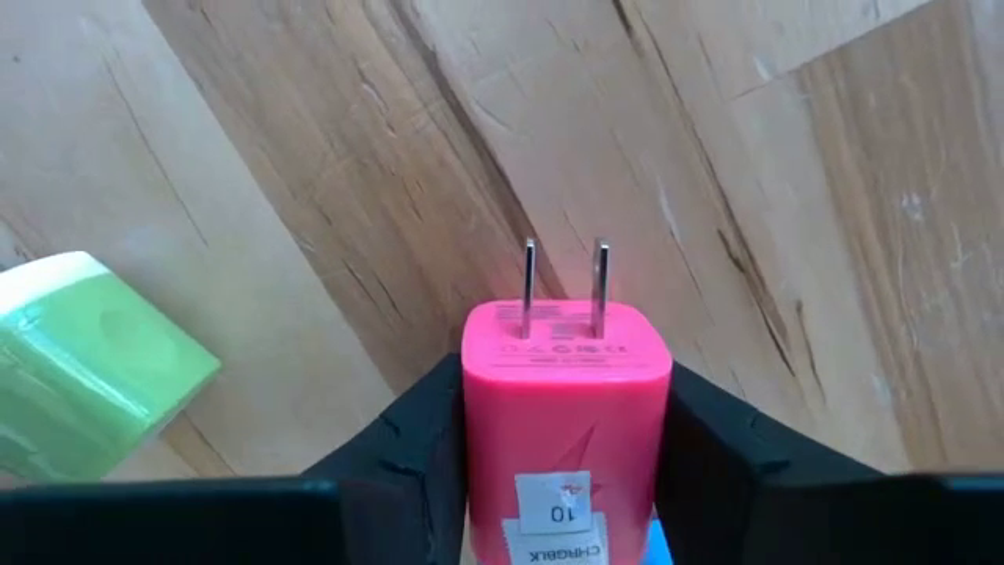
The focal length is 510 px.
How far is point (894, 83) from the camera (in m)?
0.091
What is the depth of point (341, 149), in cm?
9.3
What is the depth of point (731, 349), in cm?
10.7
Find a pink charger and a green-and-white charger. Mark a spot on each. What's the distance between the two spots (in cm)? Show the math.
Pink charger: at (567, 399), depth: about 7.8 cm
Green-and-white charger: at (87, 369), depth: about 8.6 cm
Offset in the image plane: about 8.2 cm
Depth offset = 8.6 - 7.8 = 0.8 cm
Total distance = sqrt(offset in the image plane^2 + depth offset^2) = sqrt(8.2^2 + 0.8^2) = 8.2 cm
